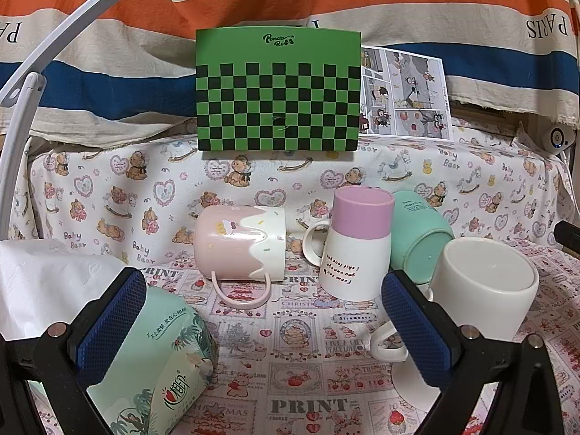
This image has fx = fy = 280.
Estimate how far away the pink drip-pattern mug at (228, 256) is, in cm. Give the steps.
True size ~ 9.0 cm
Edge pixels: (194, 256), (285, 258)
Size in pixels = sqrt((285 - 194)**2 + (258 - 256)**2) = 91 px
Distance = focal length * true size / size in pixels = 280 * 9.0 / 91 = 27.7 cm
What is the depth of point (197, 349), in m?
0.172
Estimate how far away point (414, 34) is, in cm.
39.0
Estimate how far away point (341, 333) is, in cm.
22.1
